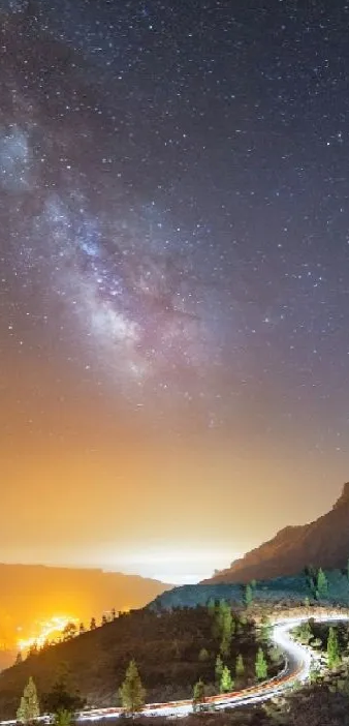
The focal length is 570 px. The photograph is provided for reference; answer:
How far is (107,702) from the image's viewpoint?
2438 inches

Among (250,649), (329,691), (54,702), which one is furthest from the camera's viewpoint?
(250,649)

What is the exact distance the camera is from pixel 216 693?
2286 inches

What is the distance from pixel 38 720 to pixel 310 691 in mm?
25325

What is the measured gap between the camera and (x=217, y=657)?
66997 millimetres

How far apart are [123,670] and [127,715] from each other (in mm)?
24144

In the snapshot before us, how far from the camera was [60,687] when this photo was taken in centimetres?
3808

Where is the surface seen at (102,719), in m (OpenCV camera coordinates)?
(-6.52, 32.59, 50.30)

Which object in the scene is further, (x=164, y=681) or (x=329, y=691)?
(x=164, y=681)

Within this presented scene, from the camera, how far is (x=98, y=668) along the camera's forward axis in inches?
3033

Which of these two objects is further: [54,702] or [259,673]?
[259,673]

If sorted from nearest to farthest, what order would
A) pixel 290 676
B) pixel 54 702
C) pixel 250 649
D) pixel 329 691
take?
1. pixel 54 702
2. pixel 329 691
3. pixel 290 676
4. pixel 250 649

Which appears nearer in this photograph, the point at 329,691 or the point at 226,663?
the point at 329,691

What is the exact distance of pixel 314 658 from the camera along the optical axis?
6695 cm

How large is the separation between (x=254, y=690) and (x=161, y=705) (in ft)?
31.4

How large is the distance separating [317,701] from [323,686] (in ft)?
17.3

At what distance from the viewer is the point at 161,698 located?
59.9 m

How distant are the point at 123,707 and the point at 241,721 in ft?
54.9

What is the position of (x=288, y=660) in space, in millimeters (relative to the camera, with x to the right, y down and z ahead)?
(13899, 36455, 67513)

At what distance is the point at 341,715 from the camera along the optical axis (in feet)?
142

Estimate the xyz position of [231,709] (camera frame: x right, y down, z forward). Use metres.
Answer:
(5.07, 30.82, 48.79)

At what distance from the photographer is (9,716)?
2507 inches

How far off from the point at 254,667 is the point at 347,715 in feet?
85.2
